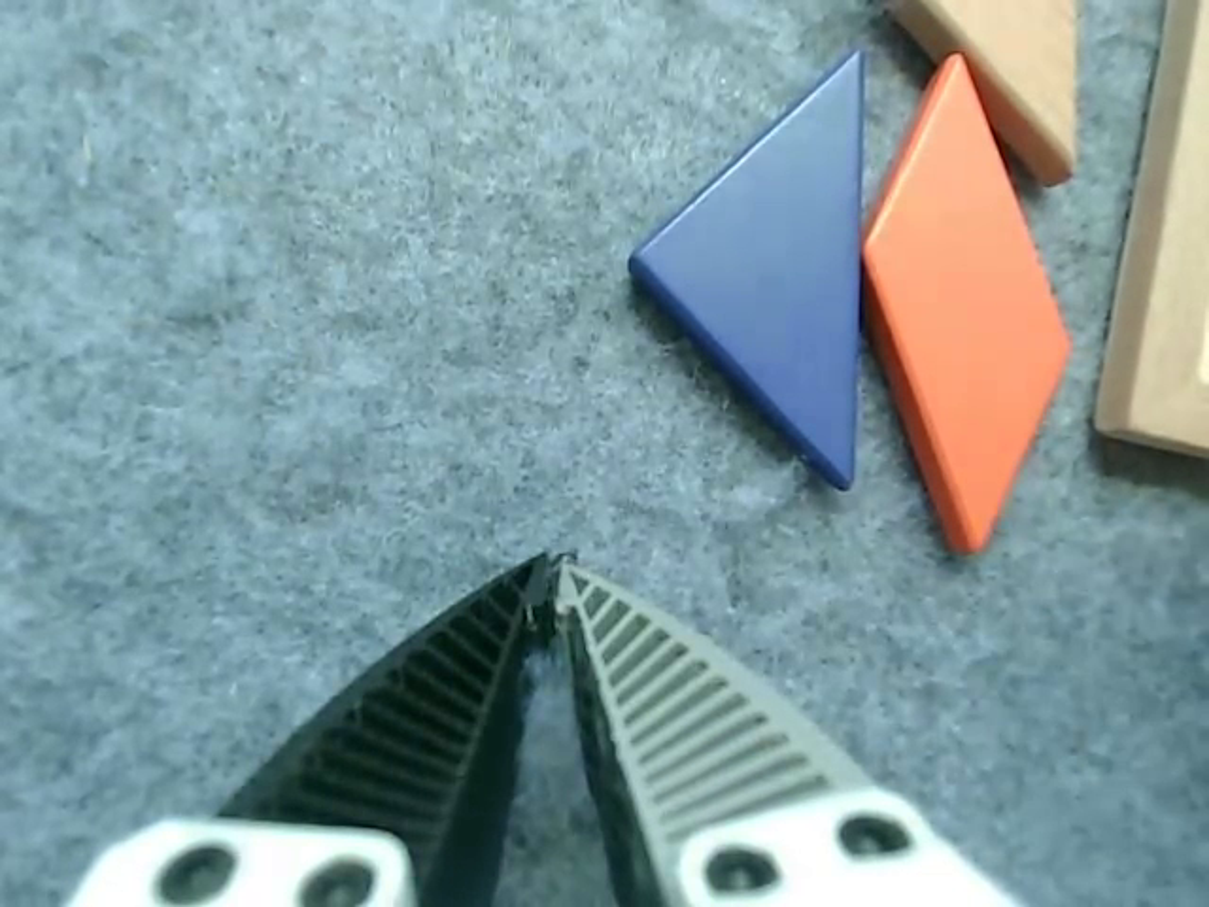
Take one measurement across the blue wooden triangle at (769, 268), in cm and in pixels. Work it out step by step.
Real size ≈ 3.4 cm
Edges: (629, 266), (860, 270)
Size in the image = √((860 − 629)² + (270 − 266)²) = 231 px
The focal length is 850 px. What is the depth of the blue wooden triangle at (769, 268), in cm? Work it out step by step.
Depth = focal length × real size / size in the image = 850 × 3.4 / 231 = 12.5 cm
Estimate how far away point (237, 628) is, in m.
0.13
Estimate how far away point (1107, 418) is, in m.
0.13
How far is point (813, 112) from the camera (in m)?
0.12
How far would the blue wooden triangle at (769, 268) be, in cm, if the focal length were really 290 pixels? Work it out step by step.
Depth = focal length × real size / size in the image = 290 × 3.4 / 231 = 4.3 cm
